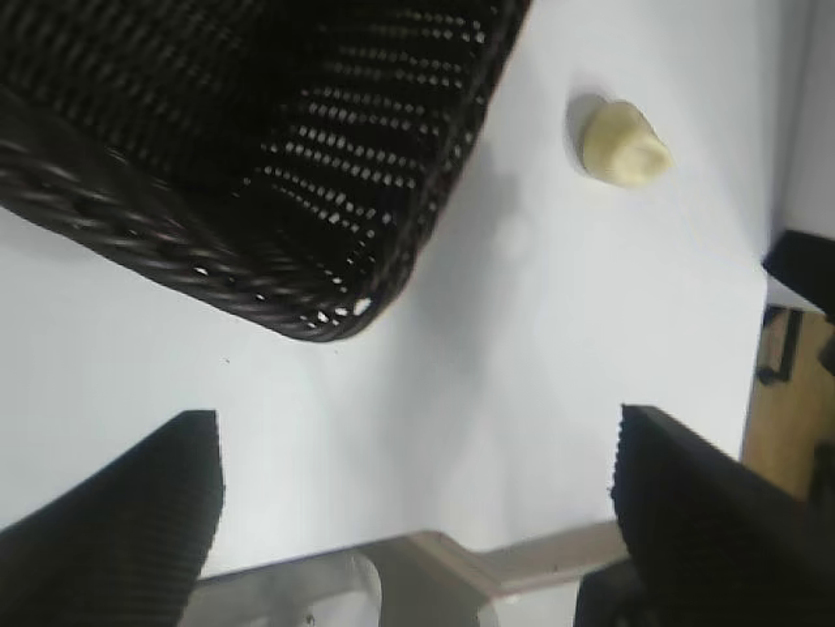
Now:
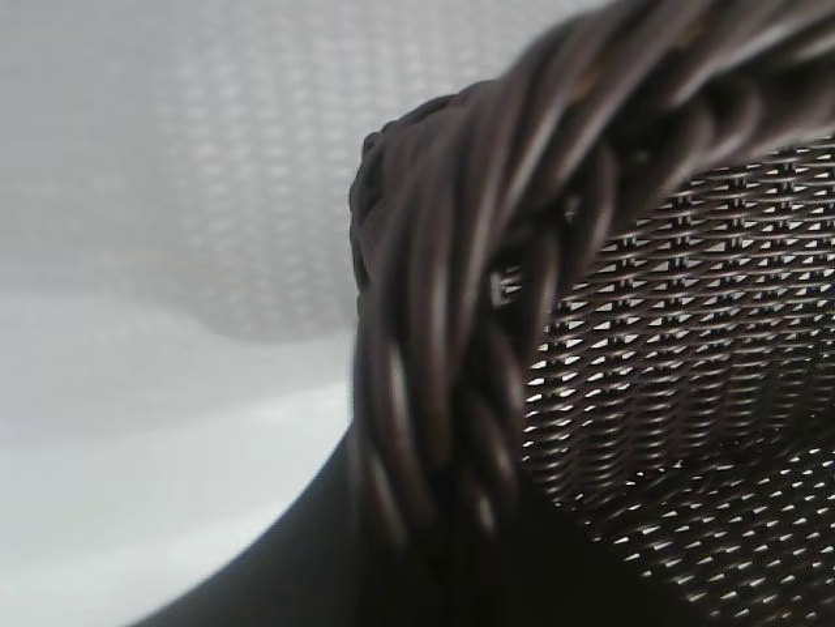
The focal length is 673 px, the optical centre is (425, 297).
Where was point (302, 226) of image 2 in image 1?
out of view
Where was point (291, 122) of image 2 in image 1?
out of view
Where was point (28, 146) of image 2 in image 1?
out of view
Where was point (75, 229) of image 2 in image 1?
out of view
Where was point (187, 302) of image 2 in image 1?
out of view
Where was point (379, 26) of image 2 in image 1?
out of view
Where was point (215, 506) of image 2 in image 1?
out of view
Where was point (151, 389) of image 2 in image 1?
out of view
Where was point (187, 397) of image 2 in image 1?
out of view
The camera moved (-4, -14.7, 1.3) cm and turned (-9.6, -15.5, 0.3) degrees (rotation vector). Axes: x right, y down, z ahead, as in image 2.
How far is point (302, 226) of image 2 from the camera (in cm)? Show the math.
Match in image 1: out of view, so can't triangulate
Depth by eye ~ 24.4 cm
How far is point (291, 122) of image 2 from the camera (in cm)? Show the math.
Match in image 1: out of view, so can't triangulate
Depth by eye ~ 23.3 cm
